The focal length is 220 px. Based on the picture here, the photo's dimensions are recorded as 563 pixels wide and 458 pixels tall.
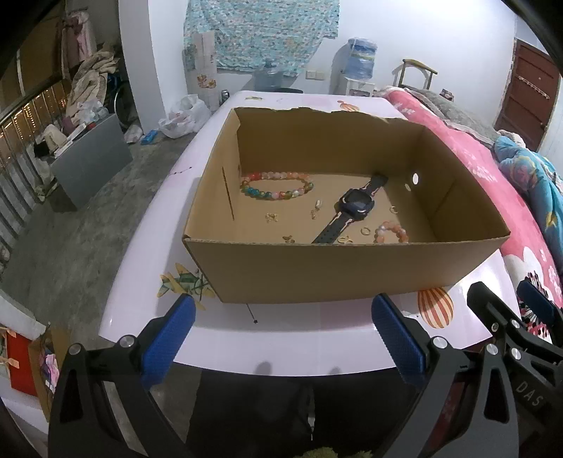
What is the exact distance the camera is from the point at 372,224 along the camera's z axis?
272mm

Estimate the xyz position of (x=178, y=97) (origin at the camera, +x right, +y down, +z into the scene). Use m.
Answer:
(-0.897, -1.221, 1.418)

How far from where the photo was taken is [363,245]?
0.396ft

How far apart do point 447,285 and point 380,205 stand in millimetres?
150

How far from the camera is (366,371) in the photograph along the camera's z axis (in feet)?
0.551

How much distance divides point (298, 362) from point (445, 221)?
26.1 cm

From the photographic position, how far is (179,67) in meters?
1.261

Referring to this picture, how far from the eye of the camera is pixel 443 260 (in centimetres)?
14.7

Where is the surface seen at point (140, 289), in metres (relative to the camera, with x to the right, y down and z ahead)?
(-0.167, 0.059, 0.209)

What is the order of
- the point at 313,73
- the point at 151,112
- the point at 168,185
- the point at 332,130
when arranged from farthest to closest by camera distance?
the point at 313,73, the point at 151,112, the point at 168,185, the point at 332,130

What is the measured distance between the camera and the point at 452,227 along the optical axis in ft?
0.735

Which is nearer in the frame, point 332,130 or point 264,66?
point 332,130

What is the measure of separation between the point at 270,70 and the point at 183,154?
1620 mm

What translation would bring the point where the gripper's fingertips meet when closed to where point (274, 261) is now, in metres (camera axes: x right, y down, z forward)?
(-0.005, -0.021, 0.003)

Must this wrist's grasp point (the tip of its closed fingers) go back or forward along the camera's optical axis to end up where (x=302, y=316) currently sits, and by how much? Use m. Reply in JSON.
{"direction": "forward", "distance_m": 0.072}

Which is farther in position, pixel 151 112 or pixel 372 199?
pixel 151 112

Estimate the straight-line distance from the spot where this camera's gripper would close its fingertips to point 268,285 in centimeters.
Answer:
3.8

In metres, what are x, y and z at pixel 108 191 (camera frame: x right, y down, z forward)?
(-1.138, -0.312, 1.054)

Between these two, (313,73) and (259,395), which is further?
(313,73)

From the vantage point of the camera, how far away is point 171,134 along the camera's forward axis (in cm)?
134.4

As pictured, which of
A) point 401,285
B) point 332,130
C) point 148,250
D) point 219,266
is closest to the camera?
point 219,266

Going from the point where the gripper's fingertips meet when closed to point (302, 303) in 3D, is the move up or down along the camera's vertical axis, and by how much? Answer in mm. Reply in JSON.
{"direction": "down", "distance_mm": 30}

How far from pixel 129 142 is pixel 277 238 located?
6.239 ft

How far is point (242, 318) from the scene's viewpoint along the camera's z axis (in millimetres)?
199

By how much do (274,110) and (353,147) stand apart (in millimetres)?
130

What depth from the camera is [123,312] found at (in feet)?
0.628

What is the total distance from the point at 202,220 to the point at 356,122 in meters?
0.251
